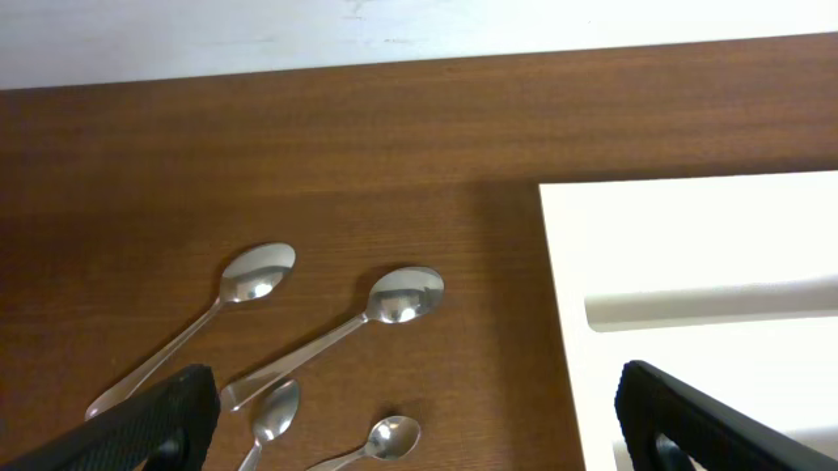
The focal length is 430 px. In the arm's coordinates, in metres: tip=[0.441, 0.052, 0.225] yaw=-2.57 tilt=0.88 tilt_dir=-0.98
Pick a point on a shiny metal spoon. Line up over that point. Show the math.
Shiny metal spoon: at (259, 267)
Spot straight below the gripper: (426, 414)
Offset right in the picture ~ -0.135 m
Offset up in the picture ~ 0.108 m
Picture right, in the arm's axes = (cos(yaw), sin(yaw)) = (cos(-2.57), sin(-2.57)) = (-0.841, -0.541)
Picture up, in the arm's axes = (-sin(yaw), cos(yaw)) = (0.541, -0.841)
Move = offset right * picture right + offset up * picture up = -0.135 * (-0.841, -0.541) + 0.108 * (0.541, -0.841) = (0.172, -0.018) m
Goal = tip + move = (0.441, 0.052) + (0.172, -0.018) = (0.613, 0.034) m
Distance to move = sqrt(0.172**2 + (-0.018)**2) = 0.173 m
Lined up to begin with (within 0.02 m)? 0.173 >= 0.02, so no
